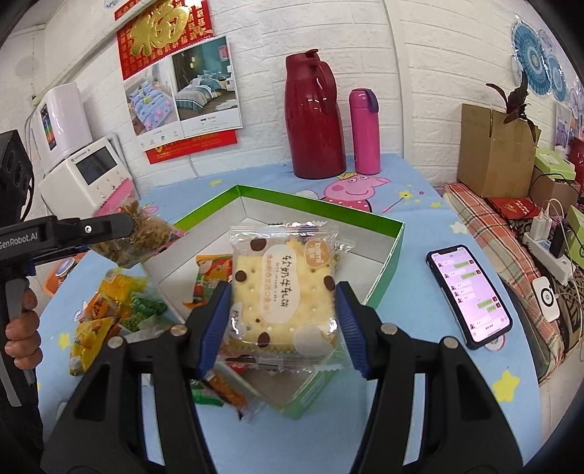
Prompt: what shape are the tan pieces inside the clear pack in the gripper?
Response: They're round, like flat discs.

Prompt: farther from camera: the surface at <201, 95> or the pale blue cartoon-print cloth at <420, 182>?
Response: the surface at <201, 95>

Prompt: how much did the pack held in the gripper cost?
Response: Can't tell the price of the pack from the photo.

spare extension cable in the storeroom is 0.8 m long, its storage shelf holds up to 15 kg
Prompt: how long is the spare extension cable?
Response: 0.8 m

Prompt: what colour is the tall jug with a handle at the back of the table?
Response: dark red

